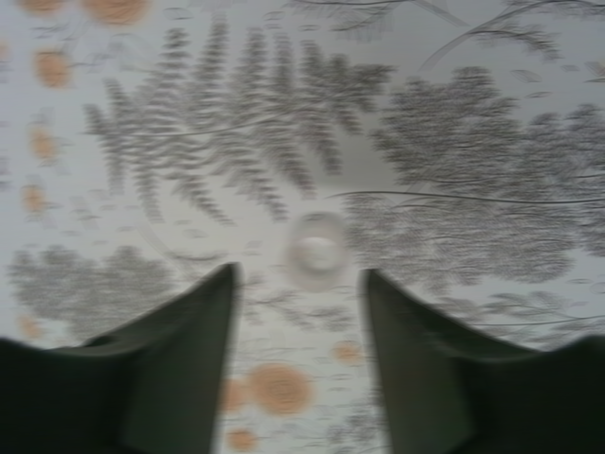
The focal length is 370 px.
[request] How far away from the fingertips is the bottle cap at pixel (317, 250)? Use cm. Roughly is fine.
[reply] 5
